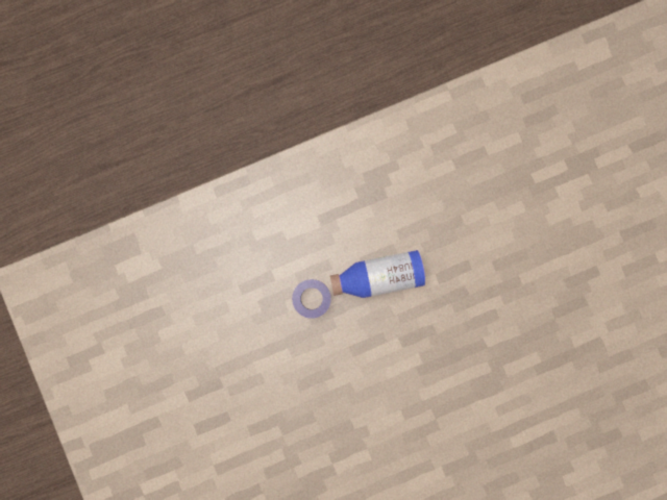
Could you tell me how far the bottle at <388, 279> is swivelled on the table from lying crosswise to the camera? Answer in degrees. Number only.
11
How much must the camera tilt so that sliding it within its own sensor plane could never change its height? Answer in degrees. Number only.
3
